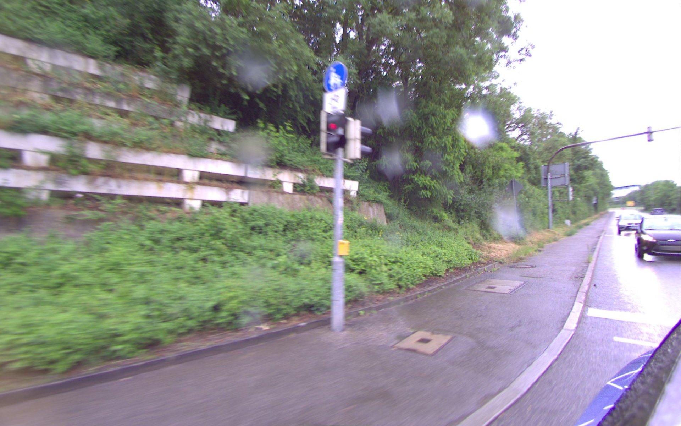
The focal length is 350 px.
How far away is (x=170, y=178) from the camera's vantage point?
6.86m

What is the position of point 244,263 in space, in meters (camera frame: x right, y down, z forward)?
(-1.55, 0.89, 5.98)

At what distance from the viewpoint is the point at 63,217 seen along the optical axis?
18.1ft

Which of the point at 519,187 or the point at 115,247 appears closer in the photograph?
the point at 115,247

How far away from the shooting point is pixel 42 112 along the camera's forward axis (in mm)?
5900

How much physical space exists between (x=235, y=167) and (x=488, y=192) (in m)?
14.3

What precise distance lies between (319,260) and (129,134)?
415 centimetres

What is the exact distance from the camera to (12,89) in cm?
576

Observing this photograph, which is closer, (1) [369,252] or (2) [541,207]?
(1) [369,252]

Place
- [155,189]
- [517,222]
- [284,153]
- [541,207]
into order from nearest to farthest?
[155,189] < [284,153] < [517,222] < [541,207]

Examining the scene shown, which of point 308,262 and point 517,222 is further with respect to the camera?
point 517,222

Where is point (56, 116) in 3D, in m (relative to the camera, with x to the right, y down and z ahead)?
(-4.76, -1.51, 6.00)

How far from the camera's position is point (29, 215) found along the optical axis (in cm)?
527

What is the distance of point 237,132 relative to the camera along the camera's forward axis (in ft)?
30.5

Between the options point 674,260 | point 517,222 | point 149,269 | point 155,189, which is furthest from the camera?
point 517,222

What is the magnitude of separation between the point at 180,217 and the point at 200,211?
0.45 meters

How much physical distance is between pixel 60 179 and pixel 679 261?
16321mm

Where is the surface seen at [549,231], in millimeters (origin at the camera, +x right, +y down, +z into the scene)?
(13257, 1382, 21842)

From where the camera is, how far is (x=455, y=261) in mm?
8784

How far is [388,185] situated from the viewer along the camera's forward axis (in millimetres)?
14908

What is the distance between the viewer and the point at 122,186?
6231mm

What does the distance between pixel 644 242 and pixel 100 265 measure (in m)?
15.9

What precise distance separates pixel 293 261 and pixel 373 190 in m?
5.82
